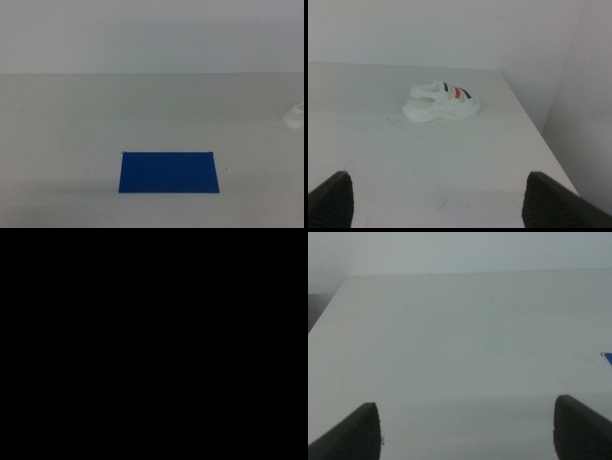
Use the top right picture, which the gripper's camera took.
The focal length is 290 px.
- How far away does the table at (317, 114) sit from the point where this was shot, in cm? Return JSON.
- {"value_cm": 45.4}
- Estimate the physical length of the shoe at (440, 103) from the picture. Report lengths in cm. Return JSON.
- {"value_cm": 10.6}
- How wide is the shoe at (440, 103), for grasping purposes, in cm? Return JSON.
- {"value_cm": 6.1}
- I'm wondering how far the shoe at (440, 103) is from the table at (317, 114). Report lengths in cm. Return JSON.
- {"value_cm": 19.5}
